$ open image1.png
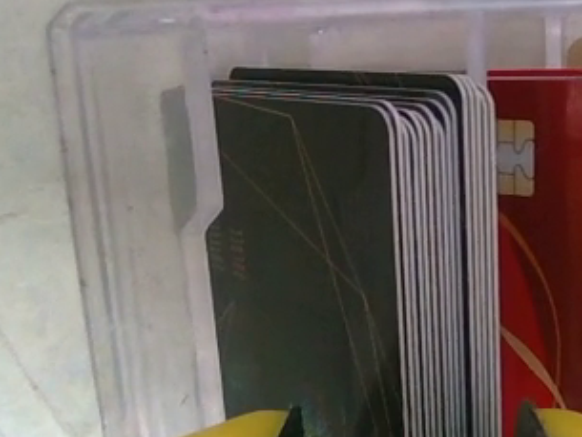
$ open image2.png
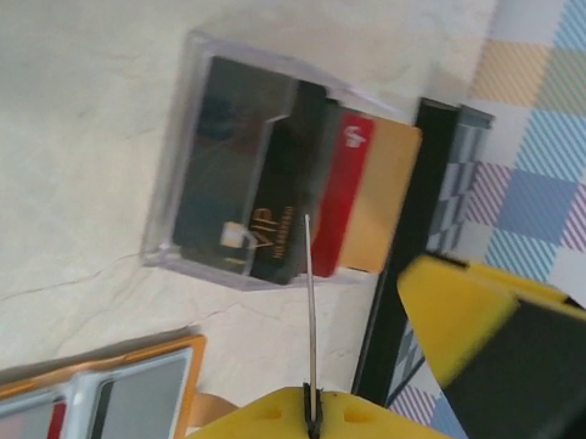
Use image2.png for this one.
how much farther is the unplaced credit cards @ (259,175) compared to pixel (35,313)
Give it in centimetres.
The extra depth of the unplaced credit cards @ (259,175) over pixel (35,313) is 3.0 cm.
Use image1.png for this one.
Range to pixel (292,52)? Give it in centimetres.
The image puts pixel (292,52) at a depth of 13.4 cm.
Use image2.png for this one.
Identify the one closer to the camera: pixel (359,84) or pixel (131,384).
Of pixel (359,84) and pixel (131,384), the lower depth value goes to pixel (131,384).
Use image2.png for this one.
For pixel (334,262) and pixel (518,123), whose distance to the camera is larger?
Of pixel (334,262) and pixel (518,123), the camera is farther from pixel (518,123).
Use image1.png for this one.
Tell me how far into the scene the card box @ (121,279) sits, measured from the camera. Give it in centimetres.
The distance from the camera to the card box @ (121,279) comes out to 13.8 cm.
